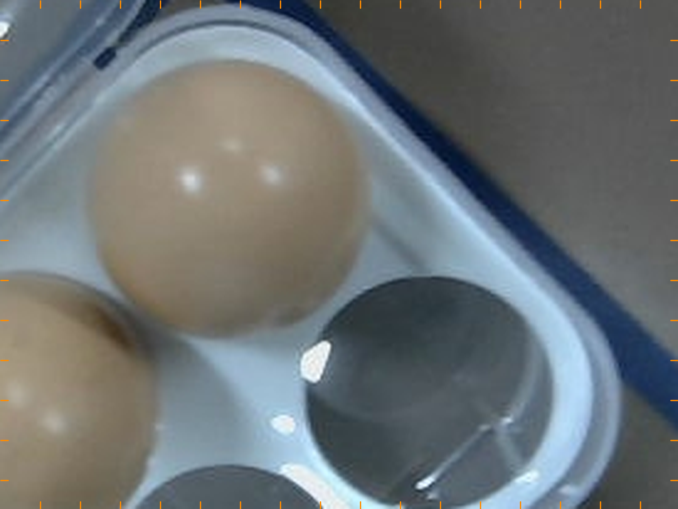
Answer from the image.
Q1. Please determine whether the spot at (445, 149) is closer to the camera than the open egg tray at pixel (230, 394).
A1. No

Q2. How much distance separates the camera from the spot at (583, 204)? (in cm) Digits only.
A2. 21.9

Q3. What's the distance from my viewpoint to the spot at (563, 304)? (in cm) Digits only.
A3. 19.8

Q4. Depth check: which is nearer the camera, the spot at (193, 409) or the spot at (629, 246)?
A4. spot at (193, 409)

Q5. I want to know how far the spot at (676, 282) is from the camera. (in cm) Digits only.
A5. 22.3

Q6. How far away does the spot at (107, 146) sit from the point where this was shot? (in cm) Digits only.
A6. 16.9

